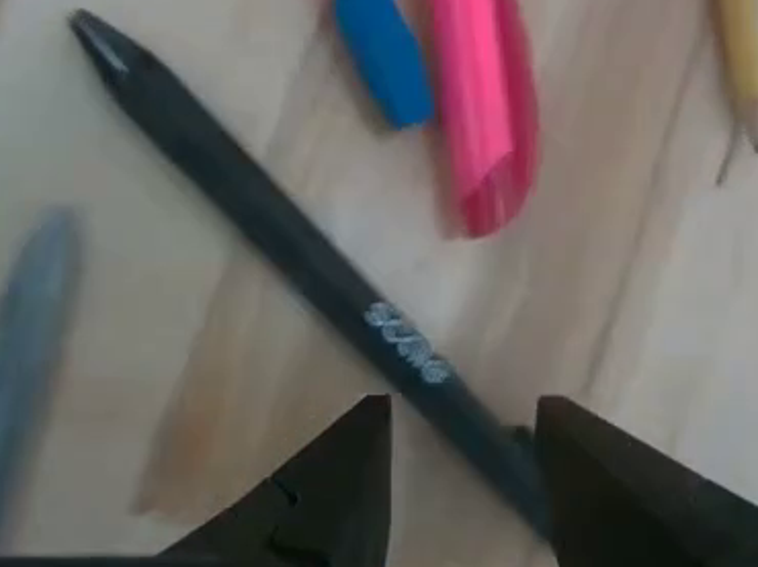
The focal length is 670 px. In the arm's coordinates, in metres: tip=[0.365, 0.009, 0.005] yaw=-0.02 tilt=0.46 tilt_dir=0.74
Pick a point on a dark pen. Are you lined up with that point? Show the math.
Dark pen: pixel (158, 101)
Spot straight below the gripper: (437, 407)
Offset right in the image ≈ -0.048 m
Offset up in the image ≈ 0.051 m
Image right, in the arm's axes = (cos(yaw), sin(yaw)) = (cos(-0.02), sin(-0.02)) = (1.000, -0.020)
Image up, in the arm's axes = (-sin(yaw), cos(yaw)) = (0.020, 1.000)
Move = offset right × image right + offset up × image up = -0.048 × (1.000, -0.020) + 0.051 × (0.020, 1.000) = (-0.047, 0.052) m
Target = tip + move = (0.365, 0.009) + (-0.047, 0.052) = (0.318, 0.061) m
Length of the move = √((-0.047)² + 0.052²) = 0.070 m
Lined up (within 0.02 m)? 0.070 ≥ 0.02, so no
